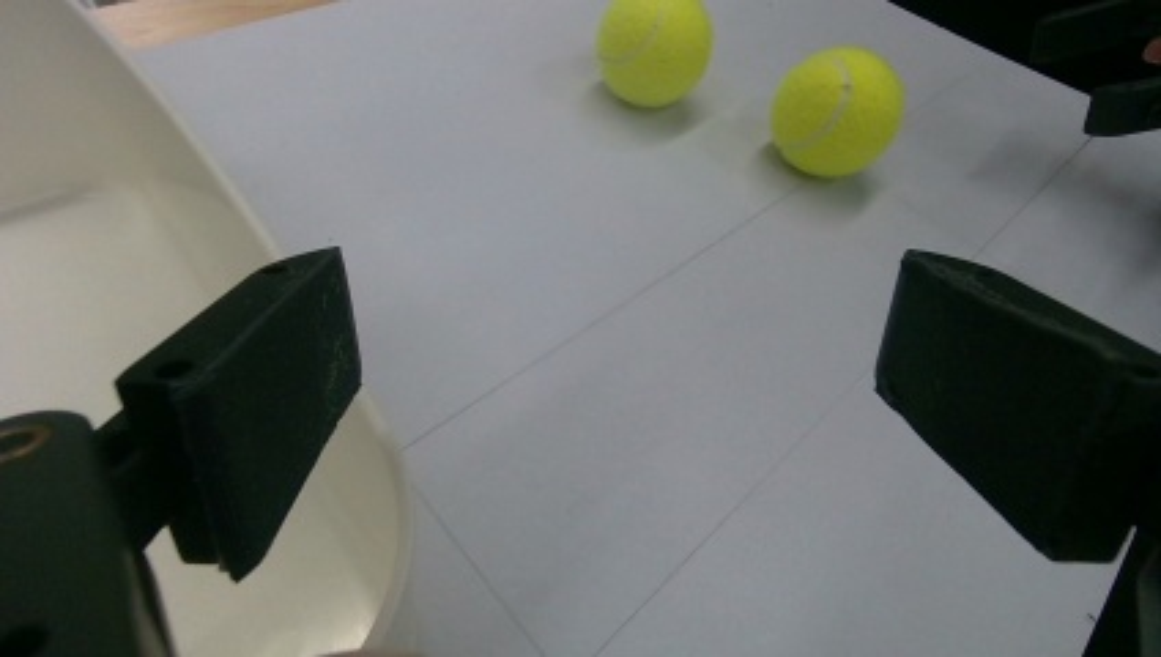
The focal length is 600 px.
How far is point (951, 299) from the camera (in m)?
0.079
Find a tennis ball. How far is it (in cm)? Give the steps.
Pixel: (836, 108)
Opposite edges: (794, 68), (881, 155)
Span in pixels = sqrt((881 - 794)^2 + (155 - 68)^2) = 123 px
Real span ≈ 6.4 cm
Distance from the camera = focal length * real span / span in pixels = 600 * 6.4 / 123 = 31.2 cm
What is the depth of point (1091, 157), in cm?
40.1
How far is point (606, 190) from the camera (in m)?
0.309
